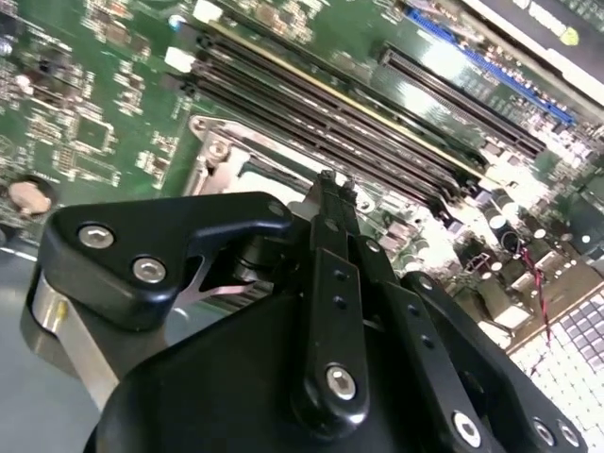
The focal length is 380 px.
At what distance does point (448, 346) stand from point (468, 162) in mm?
90

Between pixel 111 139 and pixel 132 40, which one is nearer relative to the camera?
pixel 132 40

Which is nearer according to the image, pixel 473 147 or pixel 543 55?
pixel 543 55

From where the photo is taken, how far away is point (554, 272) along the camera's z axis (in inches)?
8.21

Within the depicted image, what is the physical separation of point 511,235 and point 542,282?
0.04m

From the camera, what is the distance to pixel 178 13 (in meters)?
0.15

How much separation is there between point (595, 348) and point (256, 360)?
190 millimetres

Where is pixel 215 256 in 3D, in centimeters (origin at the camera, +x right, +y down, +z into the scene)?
(-2.2, 0.8, 9.7)

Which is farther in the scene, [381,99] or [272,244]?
[381,99]

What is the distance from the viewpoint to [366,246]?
0.12 meters

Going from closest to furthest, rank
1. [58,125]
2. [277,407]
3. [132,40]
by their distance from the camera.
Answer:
1. [277,407]
2. [132,40]
3. [58,125]

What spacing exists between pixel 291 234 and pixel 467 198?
0.12 meters

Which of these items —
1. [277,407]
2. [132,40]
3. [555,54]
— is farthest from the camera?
[132,40]

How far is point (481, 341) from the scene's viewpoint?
0.10 meters

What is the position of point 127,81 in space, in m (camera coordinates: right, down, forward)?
(-0.077, -0.064, 0.167)

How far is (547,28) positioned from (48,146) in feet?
0.69

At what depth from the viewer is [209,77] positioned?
0.16m

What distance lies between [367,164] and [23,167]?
0.18 meters

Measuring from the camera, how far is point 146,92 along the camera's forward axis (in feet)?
0.56

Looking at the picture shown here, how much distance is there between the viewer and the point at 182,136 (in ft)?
0.59

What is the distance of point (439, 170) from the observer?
0.19m

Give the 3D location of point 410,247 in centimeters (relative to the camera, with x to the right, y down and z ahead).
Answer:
(6.4, 1.4, 21.9)

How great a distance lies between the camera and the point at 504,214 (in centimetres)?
19.6
